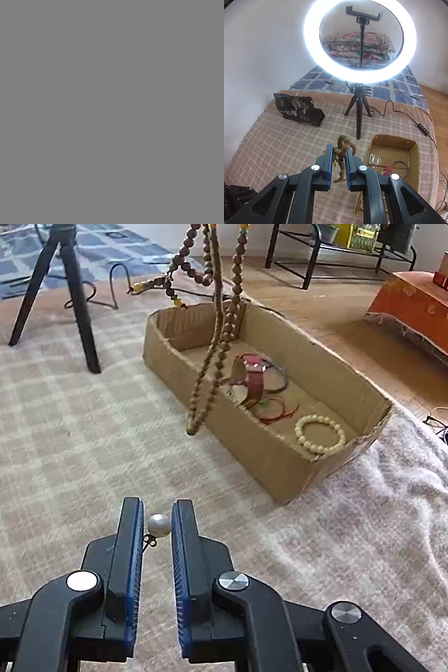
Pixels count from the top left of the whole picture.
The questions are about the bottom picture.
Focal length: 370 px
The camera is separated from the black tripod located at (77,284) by 36 centimeters.
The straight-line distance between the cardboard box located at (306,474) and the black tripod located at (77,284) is 32 centimeters.
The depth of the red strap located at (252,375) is 37 centimeters.
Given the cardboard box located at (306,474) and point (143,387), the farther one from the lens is point (143,387).
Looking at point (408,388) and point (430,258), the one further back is point (430,258).
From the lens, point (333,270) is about 229 centimeters away.
